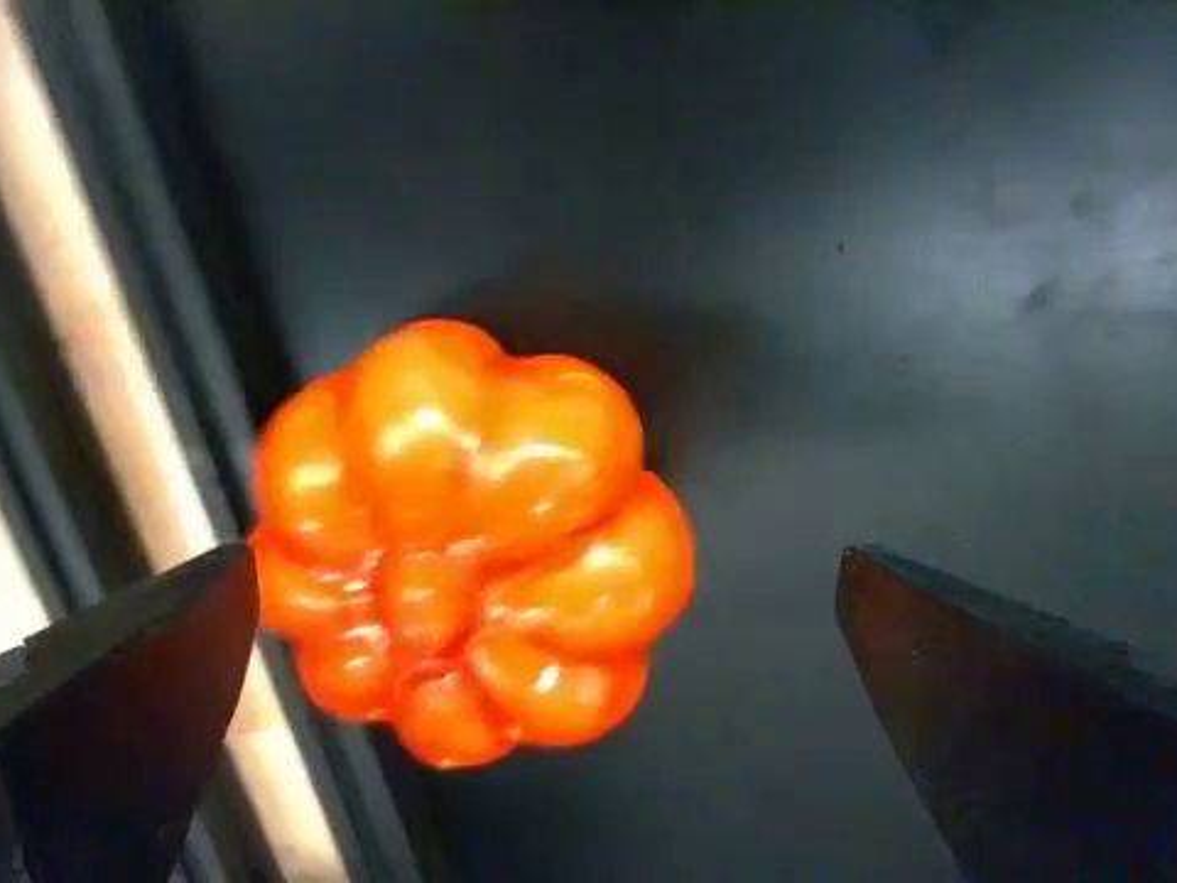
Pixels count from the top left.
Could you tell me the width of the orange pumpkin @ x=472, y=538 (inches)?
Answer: Around 2.7 inches
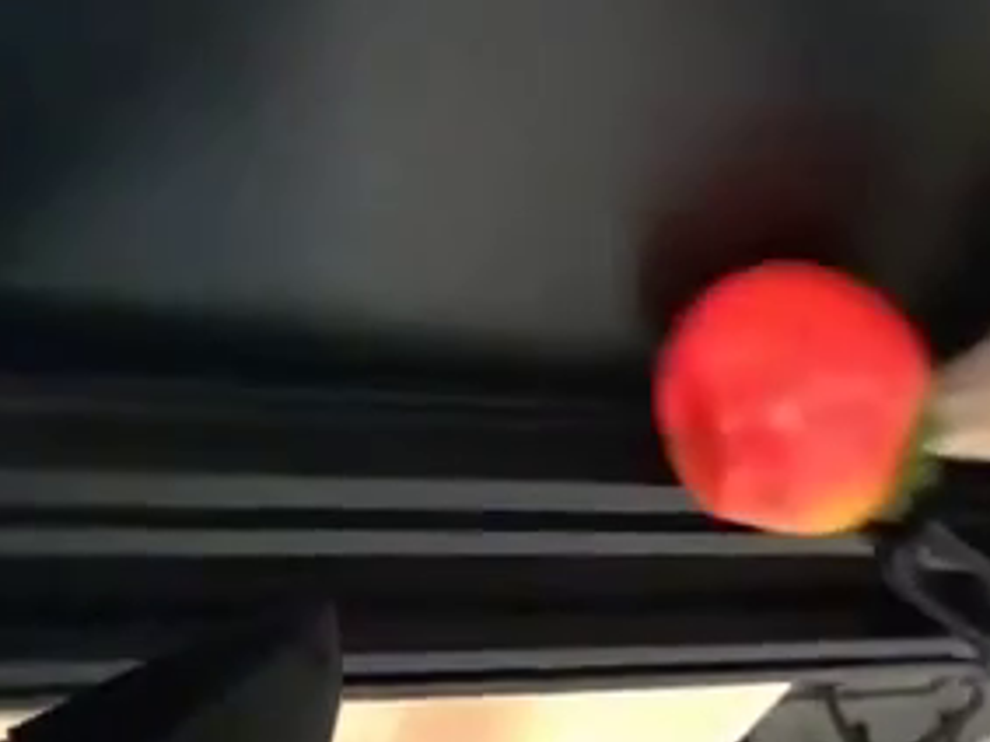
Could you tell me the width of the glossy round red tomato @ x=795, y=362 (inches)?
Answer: Around 1.3 inches
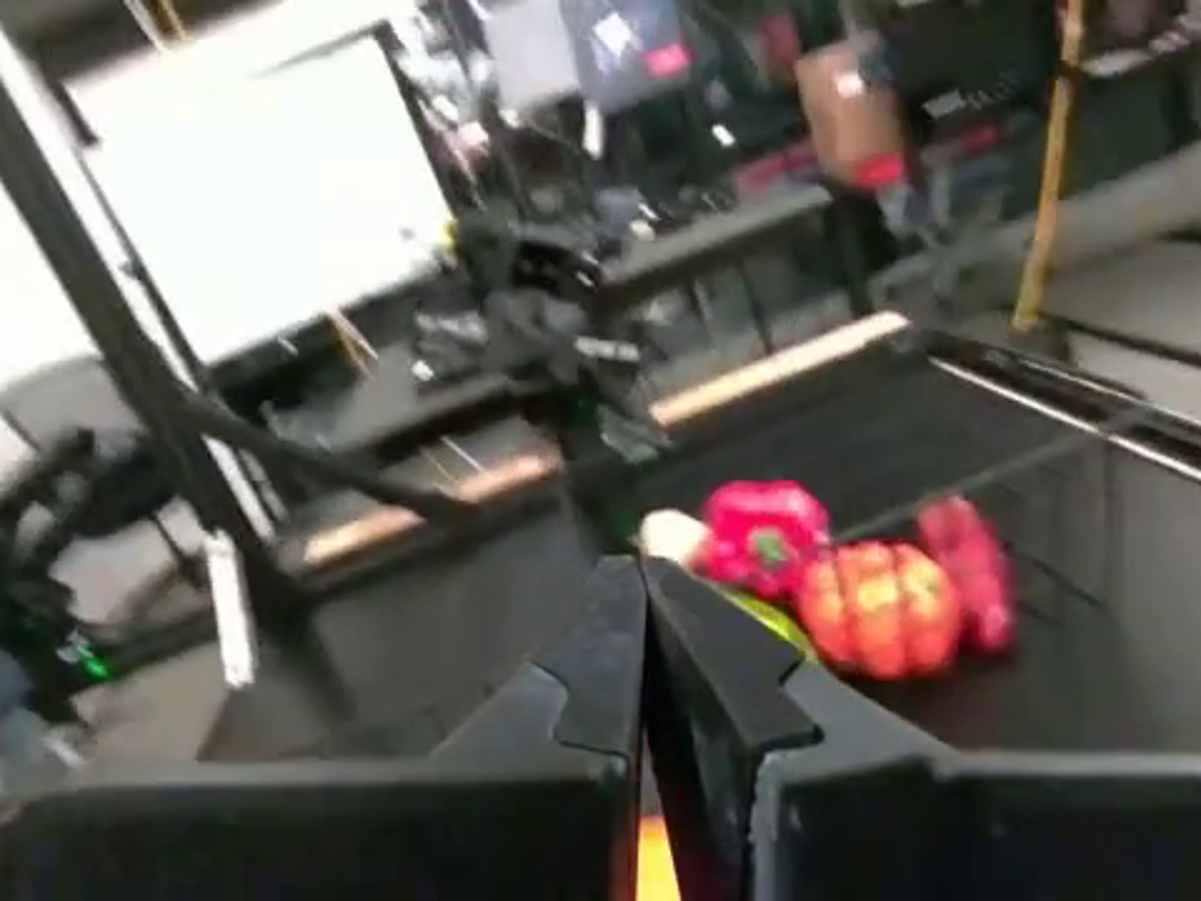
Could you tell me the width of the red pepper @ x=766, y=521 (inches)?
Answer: Around 2.7 inches
